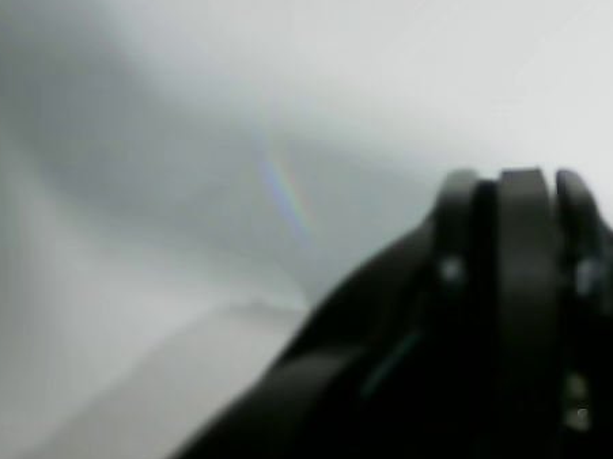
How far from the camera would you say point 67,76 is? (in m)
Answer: 0.236 metres.
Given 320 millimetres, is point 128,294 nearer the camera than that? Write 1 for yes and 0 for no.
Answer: 1
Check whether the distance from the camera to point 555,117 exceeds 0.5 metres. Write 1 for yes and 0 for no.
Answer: 0
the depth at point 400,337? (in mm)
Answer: 86 millimetres.
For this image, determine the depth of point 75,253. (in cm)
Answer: 22.5 centimetres.
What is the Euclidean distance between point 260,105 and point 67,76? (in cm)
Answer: 5.4 centimetres.
